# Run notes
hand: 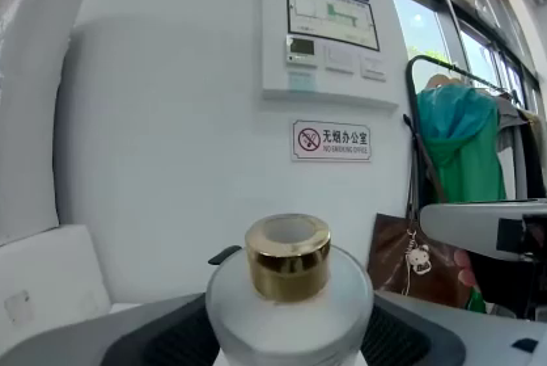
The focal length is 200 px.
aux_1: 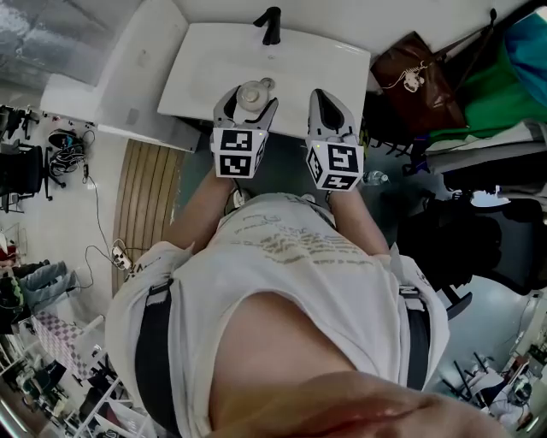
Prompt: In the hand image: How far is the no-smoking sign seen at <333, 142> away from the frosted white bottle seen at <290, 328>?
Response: 53.1 centimetres.

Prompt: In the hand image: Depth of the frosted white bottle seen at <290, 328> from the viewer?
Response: 7.1 centimetres.

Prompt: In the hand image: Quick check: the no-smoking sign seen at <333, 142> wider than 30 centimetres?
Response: No.

